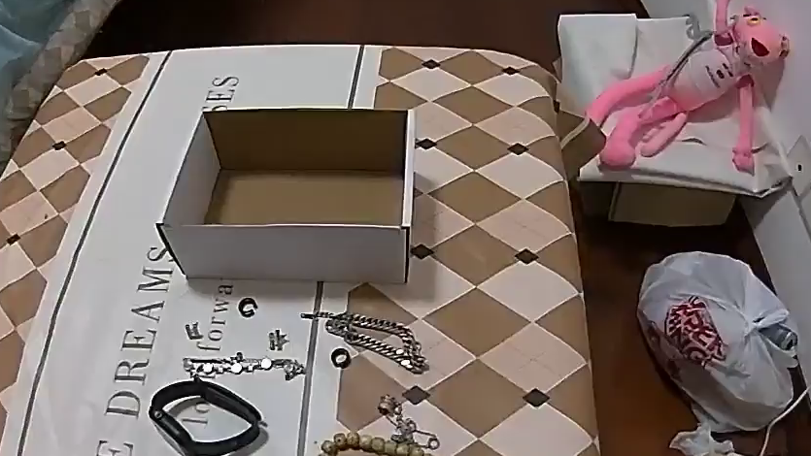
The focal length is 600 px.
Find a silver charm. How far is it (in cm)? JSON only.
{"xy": [406, 432], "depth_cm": 39.3}
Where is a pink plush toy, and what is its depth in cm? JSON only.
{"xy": [724, 59], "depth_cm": 87.5}
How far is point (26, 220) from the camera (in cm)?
45.2
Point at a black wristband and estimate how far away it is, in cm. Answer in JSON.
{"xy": [201, 449], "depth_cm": 35.8}
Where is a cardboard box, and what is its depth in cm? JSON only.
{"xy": [276, 195], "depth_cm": 48.6}
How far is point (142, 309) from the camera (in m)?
0.421
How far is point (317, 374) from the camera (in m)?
0.410
